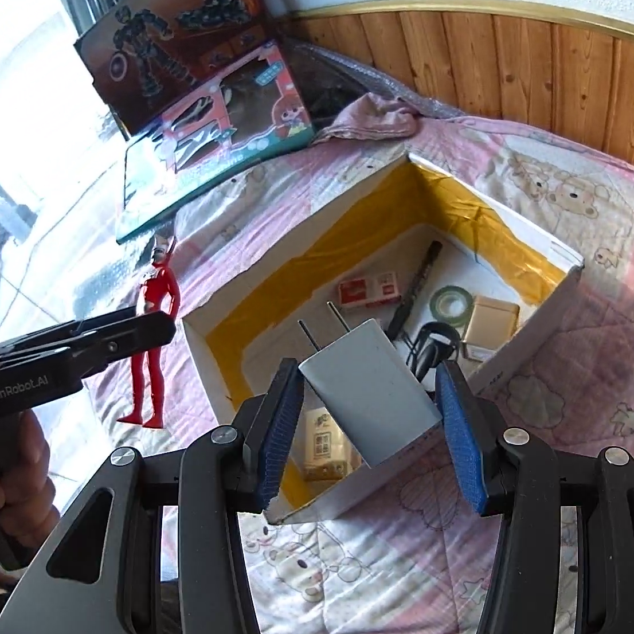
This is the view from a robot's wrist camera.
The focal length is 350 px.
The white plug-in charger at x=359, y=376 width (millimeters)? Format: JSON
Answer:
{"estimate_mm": 29}
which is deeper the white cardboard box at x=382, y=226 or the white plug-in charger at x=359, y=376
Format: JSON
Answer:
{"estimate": "white cardboard box"}
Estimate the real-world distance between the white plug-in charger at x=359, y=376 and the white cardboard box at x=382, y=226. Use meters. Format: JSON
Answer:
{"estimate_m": 0.324}
